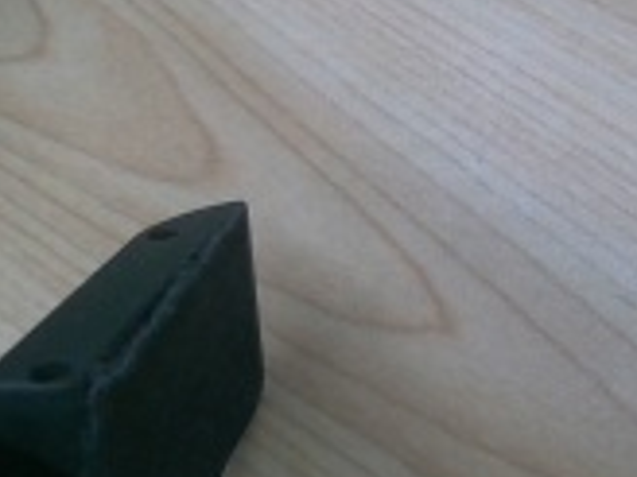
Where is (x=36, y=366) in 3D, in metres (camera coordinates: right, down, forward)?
(-0.020, 0.009, 0.067)

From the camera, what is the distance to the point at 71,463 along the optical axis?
0.215 ft

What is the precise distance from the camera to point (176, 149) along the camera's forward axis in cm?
12.6

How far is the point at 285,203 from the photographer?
0.390 ft

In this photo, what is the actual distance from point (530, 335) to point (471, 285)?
0.01 meters

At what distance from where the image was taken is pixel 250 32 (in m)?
0.13

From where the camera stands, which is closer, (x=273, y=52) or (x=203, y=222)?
(x=203, y=222)

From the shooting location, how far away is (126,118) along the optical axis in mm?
130

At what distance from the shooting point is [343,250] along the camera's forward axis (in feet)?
0.38

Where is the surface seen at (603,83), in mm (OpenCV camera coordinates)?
(42, -23, 118)

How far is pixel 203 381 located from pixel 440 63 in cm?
6.4

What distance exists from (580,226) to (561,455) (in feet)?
0.10

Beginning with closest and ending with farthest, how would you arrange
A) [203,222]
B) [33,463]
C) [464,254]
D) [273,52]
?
[33,463] → [203,222] → [464,254] → [273,52]

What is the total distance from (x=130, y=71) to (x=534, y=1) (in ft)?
0.20

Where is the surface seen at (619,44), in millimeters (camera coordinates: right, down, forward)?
(45, -29, 120)

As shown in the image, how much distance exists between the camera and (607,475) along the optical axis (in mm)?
95

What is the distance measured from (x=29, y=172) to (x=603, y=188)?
0.08 m

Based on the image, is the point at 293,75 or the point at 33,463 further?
the point at 293,75

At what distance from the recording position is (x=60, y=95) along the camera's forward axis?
0.439ft

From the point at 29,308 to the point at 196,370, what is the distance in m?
0.05

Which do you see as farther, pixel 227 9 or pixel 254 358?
pixel 227 9

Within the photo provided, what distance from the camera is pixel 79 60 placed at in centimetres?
13.6

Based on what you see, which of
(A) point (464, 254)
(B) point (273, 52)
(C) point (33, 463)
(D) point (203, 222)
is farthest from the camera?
(B) point (273, 52)
